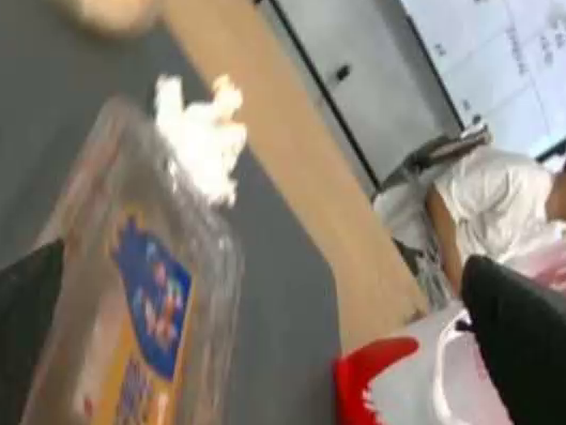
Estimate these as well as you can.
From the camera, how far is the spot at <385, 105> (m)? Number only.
3.648
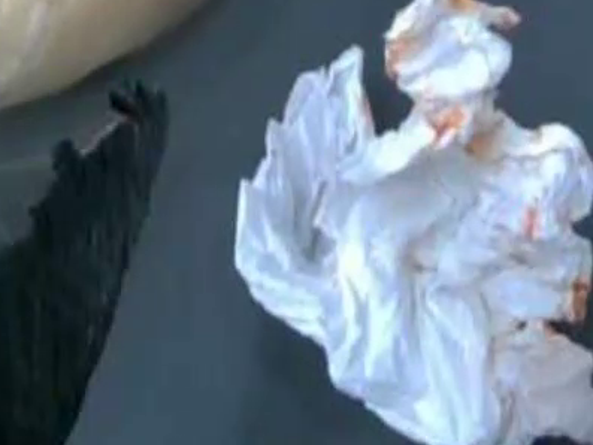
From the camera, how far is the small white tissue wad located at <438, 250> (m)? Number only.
0.135
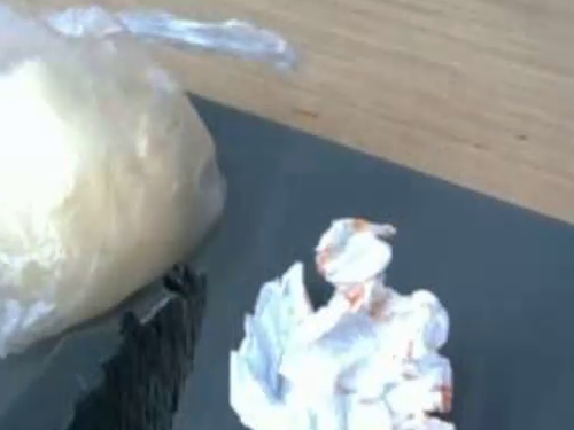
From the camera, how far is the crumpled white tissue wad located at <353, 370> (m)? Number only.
0.167
